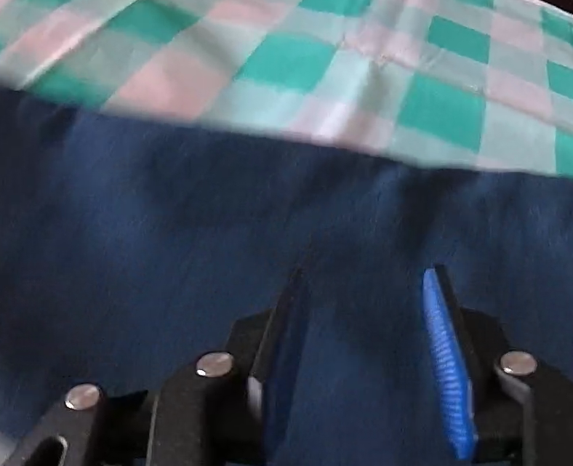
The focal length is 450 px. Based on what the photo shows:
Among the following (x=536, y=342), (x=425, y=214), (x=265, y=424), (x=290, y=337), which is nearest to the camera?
(x=265, y=424)

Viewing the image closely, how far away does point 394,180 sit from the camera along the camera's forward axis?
0.731 ft

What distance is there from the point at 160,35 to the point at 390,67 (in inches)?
6.71

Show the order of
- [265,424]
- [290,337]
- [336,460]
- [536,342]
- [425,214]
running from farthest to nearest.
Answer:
[425,214] > [536,342] > [336,460] > [290,337] > [265,424]

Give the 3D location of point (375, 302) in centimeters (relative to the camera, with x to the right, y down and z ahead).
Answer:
(3.8, 3.1, 19.3)

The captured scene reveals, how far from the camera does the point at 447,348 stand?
8.3 cm

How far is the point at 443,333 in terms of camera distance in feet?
0.287

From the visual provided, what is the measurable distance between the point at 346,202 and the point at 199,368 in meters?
0.145

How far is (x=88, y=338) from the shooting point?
17.5cm

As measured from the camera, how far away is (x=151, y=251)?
0.642ft

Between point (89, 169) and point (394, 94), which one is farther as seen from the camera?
point (394, 94)

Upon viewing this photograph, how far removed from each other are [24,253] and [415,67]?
0.281 meters

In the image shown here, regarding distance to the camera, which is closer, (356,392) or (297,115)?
(356,392)

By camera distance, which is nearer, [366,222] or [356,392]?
[356,392]

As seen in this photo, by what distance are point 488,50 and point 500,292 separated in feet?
0.769

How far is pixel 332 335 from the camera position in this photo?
0.603 ft

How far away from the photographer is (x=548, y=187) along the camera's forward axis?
229mm

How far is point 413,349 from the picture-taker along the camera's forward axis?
0.597ft

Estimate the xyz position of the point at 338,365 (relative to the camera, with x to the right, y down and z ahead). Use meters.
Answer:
(0.019, 0.054, 0.177)

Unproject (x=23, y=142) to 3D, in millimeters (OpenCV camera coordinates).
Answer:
(-146, -42, 212)

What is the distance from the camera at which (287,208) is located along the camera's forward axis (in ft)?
0.691

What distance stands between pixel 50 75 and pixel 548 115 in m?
0.361

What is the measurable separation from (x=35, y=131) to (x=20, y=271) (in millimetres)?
80
